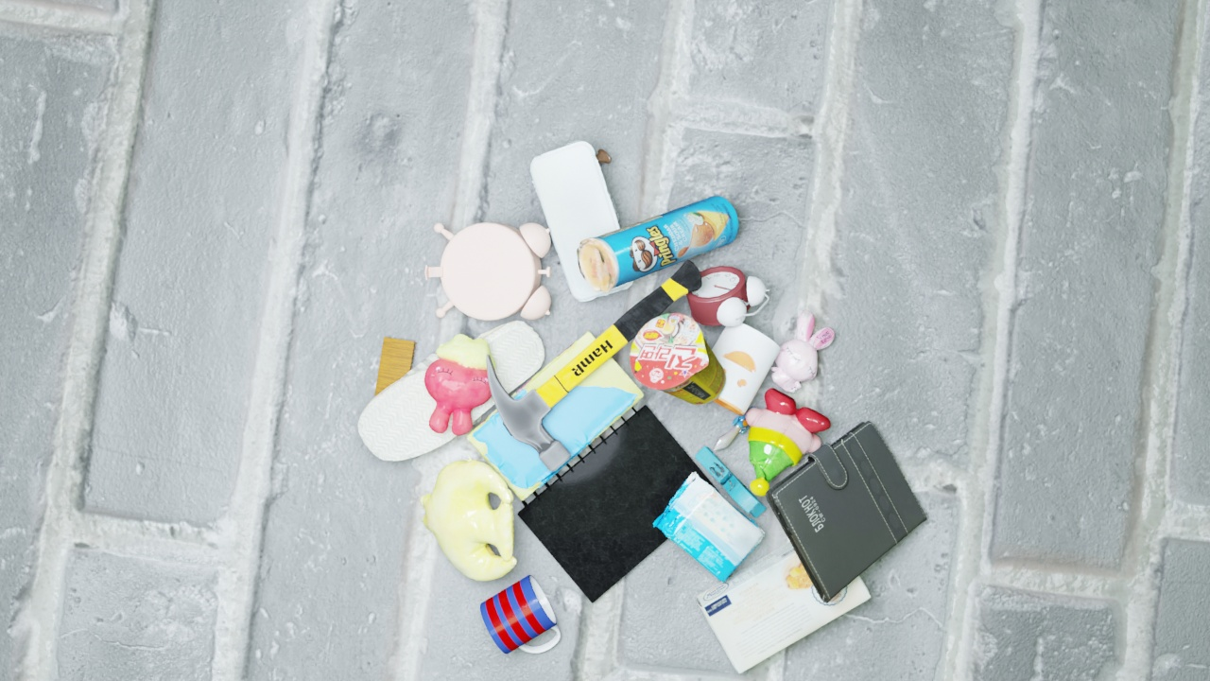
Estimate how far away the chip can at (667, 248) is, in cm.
114.3
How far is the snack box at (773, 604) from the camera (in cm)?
117.3
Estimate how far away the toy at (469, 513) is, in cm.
114.9
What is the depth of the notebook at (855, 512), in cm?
115.4
